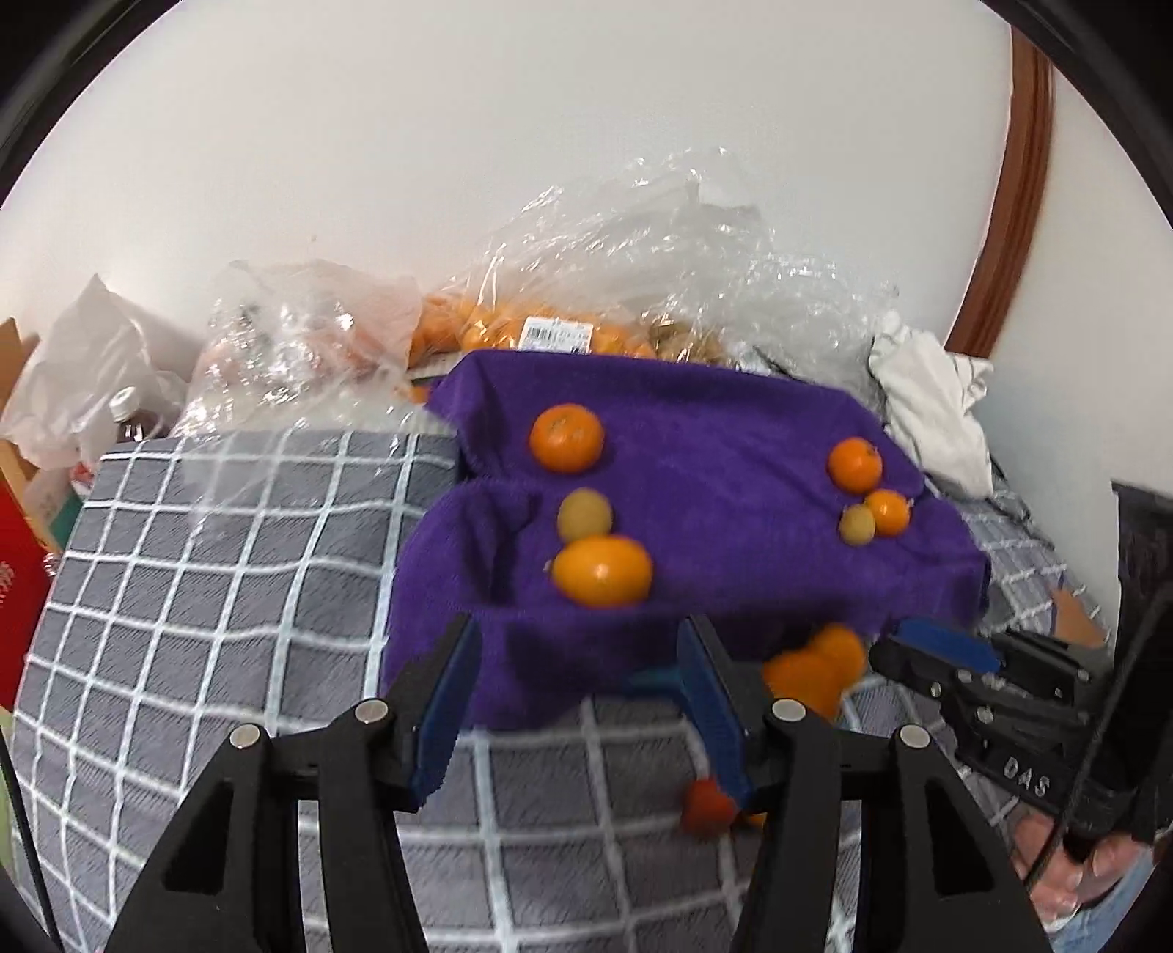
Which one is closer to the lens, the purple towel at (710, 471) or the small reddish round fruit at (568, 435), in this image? the small reddish round fruit
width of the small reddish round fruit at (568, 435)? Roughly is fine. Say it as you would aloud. four centimetres
